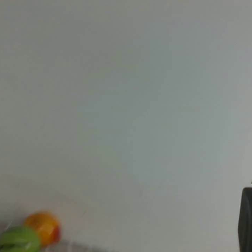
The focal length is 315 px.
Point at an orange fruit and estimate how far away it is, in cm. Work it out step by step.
Position in the image: (42, 227)
Opposite edges: (37, 233), (56, 217)
Span in pixels = sqrt((56 - 37)**2 + (233 - 217)**2) = 25 px
True span ~ 4.2 cm
Distance = focal length * true span / span in pixels = 315 * 4.2 / 25 = 52.9 cm
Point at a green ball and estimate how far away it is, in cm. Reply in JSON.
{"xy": [18, 239], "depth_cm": 48.7}
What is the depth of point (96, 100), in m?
0.49
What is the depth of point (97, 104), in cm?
49.2
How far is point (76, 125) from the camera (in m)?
0.50
